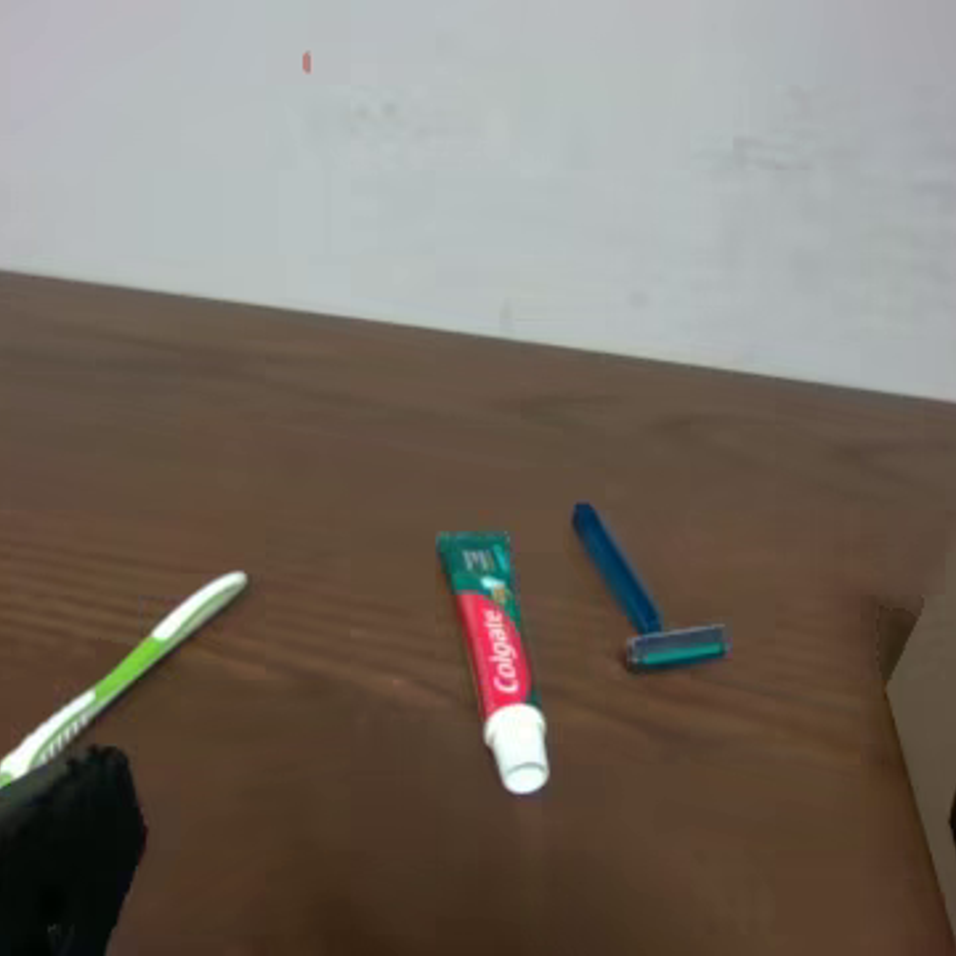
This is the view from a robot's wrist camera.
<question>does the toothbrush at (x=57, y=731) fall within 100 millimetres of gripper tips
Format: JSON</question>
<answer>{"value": false}</answer>
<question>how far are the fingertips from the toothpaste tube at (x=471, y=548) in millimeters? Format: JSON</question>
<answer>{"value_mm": 298}</answer>
